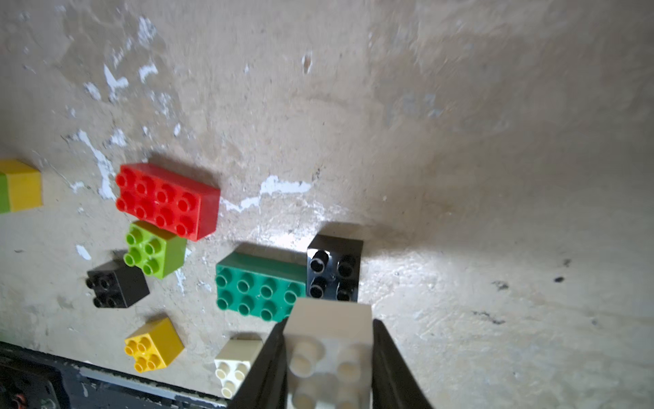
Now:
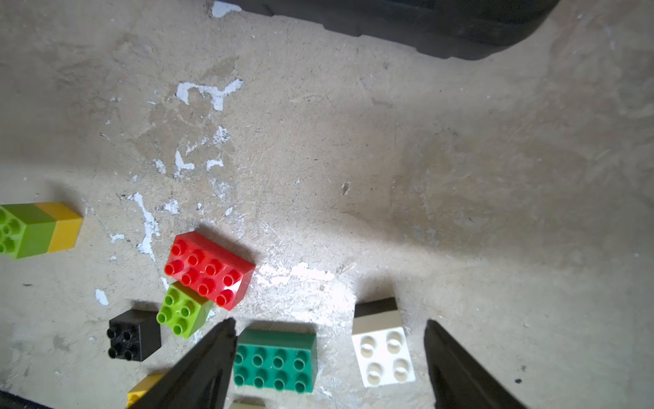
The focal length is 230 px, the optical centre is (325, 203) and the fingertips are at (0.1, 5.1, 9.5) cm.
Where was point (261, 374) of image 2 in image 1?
[247, 301]
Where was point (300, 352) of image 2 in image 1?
[291, 284]
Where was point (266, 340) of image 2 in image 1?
[249, 266]
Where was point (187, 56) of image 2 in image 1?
out of view
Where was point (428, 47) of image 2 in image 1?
out of view
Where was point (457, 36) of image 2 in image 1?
out of view
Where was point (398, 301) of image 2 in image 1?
[392, 202]
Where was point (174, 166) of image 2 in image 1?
[107, 86]
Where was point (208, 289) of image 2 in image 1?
[166, 219]
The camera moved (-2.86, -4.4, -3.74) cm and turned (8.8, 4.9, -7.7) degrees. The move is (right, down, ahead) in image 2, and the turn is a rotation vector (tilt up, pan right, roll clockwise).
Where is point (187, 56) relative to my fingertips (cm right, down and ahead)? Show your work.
In image 1: out of view, so can't triangulate
Estimated depth ≈ 19.2 cm
Right of the camera ≈ -11.5 cm
Down from the camera ≈ -11.5 cm
From the fingertips = (right, down, depth) - fingertips = (-11.5, -11.5, 19.2) - (0.1, 5.1, 9.5) = (-11.6, -16.6, 9.7) cm
Between the fingers? no
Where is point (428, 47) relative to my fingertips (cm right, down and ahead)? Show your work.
In image 1: out of view, so can't triangulate
Estimated depth ≈ 14.4 cm
Right of the camera ≈ 6.5 cm
Down from the camera ≈ -9.1 cm
From the fingertips = (right, down, depth) - fingertips = (6.5, -9.1, 14.4) - (0.1, 5.1, 9.5) = (6.4, -14.2, 4.9) cm
Between the fingers? no
